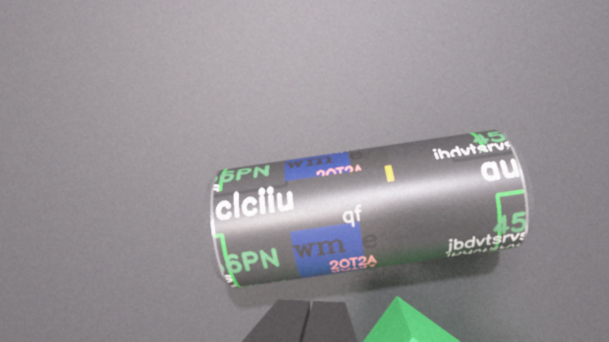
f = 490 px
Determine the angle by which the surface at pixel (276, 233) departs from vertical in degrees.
89°

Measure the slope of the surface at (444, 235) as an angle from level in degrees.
27°

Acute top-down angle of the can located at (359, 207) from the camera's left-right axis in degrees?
9°

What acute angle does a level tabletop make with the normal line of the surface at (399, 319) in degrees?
0°

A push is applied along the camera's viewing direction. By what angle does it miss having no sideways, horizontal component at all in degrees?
5°

